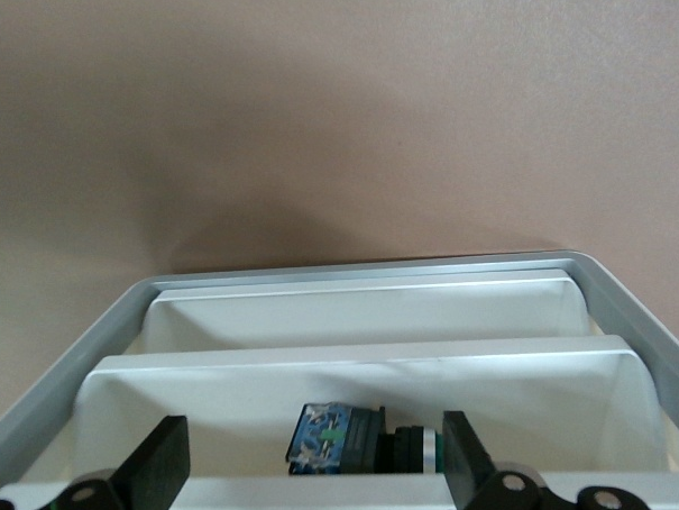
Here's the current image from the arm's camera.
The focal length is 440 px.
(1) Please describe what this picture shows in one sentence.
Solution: The picture shows two black gripper fingers over a white, grey-rimmed container with compartments, in which lies a small black item with a blue patterned section, against a plain brownish surface.
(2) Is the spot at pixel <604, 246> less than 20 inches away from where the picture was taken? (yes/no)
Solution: Yes.
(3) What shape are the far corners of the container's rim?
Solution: Rounded.
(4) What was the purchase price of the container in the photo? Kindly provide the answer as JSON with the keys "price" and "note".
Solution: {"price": null, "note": "The purchase price of the container cannot be determined from the photo."}
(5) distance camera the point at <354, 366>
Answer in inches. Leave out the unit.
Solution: 7.7
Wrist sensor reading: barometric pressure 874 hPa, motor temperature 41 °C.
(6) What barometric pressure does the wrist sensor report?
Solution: The wrist sensor reports a barometric pressure of 874 hPa.
